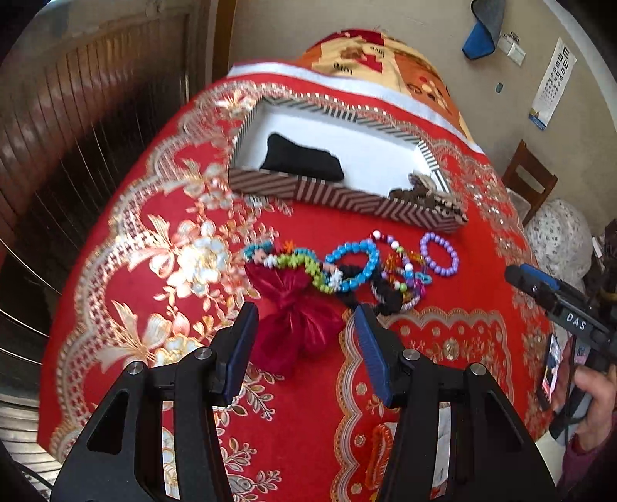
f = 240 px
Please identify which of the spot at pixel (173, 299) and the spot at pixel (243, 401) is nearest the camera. the spot at pixel (243, 401)
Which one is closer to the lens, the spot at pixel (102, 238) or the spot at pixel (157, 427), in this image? the spot at pixel (157, 427)
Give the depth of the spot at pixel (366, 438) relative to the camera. 15.6 centimeters
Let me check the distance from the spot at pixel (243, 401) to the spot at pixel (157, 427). 12.0 centimeters
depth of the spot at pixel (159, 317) 17.4 centimeters
